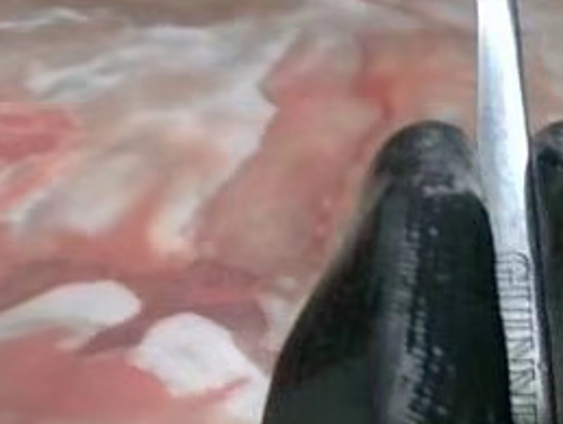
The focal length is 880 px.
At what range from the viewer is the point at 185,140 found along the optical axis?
31.8 centimetres

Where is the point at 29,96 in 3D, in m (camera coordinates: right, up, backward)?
(-0.099, 0.046, -0.357)

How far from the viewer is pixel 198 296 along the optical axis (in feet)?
0.774

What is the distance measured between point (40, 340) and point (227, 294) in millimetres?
48

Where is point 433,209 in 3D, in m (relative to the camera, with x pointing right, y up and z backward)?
(0.013, 0.000, -0.071)

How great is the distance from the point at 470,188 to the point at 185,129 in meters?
0.256

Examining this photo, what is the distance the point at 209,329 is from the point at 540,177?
15.1 cm

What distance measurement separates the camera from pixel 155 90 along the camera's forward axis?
0.356 m

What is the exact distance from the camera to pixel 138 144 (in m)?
0.316

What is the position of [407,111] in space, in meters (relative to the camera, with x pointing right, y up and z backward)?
(0.048, 0.038, -0.325)

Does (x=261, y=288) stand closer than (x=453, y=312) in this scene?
No

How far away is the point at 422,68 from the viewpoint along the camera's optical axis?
14.18 inches

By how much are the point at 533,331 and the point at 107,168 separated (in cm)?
23.9

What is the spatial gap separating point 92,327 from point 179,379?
0.033 m

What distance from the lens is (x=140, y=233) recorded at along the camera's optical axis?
26.6 cm

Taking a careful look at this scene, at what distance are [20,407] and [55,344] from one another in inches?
0.88

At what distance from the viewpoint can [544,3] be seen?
1.398ft

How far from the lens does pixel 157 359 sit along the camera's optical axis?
215 mm

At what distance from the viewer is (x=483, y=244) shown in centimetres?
7.0
